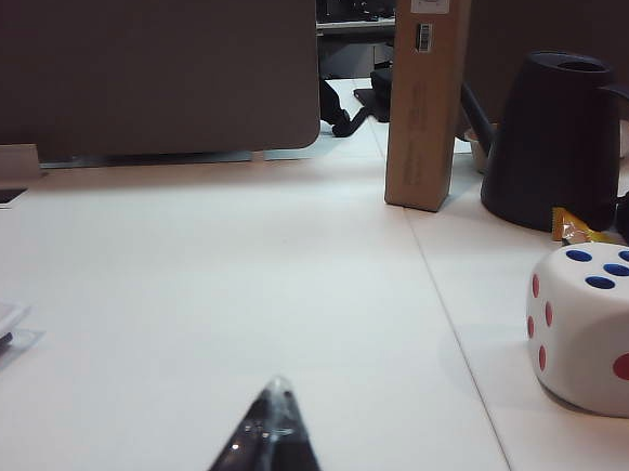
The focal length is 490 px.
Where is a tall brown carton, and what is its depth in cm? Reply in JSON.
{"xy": [429, 81], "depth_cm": 54.4}
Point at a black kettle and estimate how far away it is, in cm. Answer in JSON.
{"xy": [559, 141], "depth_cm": 52.0}
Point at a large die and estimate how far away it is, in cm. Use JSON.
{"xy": [597, 325], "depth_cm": 28.8}
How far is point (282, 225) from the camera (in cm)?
58.3
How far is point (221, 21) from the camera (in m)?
0.679
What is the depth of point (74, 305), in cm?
43.8
